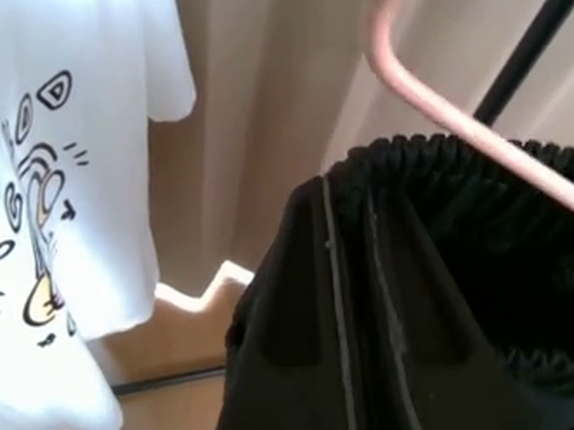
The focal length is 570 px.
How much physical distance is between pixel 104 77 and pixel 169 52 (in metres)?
0.102

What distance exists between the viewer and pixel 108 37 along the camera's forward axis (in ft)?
1.515

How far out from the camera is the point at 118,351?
120.5 cm

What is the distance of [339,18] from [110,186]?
0.337 m

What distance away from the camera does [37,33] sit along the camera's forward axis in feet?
1.203

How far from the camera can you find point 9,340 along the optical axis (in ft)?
1.455

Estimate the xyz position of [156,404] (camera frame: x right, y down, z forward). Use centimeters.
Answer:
(-26.4, 38.9, 115.1)

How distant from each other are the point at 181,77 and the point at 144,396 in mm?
781

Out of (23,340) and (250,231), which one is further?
(250,231)

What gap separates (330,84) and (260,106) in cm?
14.2

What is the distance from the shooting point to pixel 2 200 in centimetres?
35.1

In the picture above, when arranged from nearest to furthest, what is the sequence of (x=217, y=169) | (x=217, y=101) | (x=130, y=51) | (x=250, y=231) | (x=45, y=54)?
(x=45, y=54) < (x=130, y=51) < (x=217, y=101) < (x=217, y=169) < (x=250, y=231)

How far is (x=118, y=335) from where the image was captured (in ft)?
4.011

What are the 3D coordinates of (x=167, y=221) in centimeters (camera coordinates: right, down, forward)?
(-19.5, 1.0, 93.0)

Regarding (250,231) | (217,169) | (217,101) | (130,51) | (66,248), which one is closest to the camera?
(130,51)

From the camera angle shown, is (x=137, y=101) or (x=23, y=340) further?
(x=137, y=101)

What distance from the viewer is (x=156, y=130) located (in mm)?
722

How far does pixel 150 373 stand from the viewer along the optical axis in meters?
1.185

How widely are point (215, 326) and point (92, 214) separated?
715mm

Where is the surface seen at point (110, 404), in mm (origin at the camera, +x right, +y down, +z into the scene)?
(-231, 249, 739)

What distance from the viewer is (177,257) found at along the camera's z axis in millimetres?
1065

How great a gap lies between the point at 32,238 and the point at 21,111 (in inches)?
3.49

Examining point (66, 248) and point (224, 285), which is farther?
point (224, 285)
